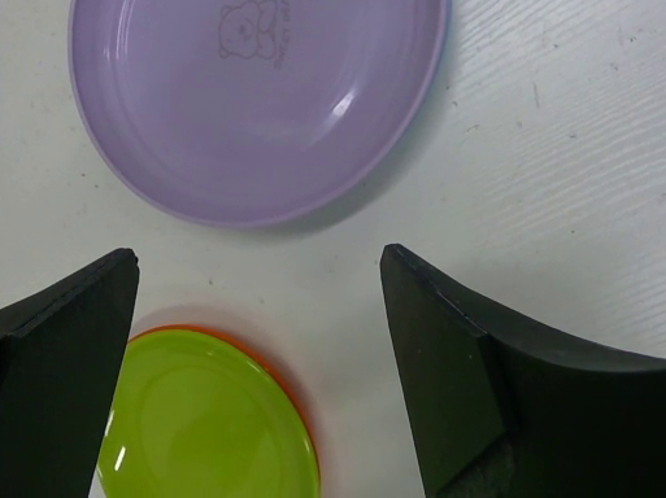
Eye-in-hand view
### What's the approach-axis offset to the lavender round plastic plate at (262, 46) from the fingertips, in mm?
146 millimetres in the pointing direction.

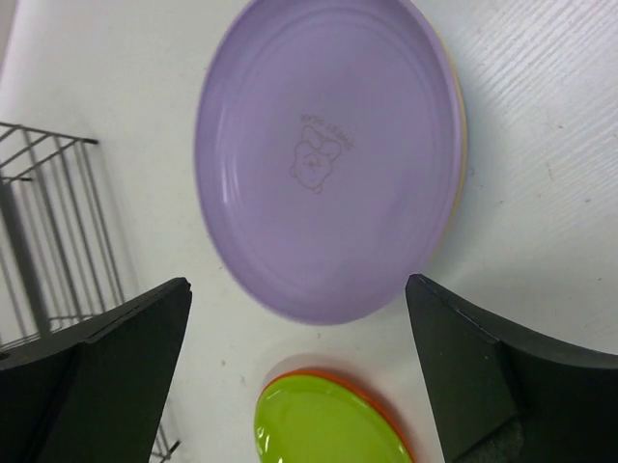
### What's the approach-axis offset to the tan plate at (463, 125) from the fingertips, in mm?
87 millimetres in the pointing direction.

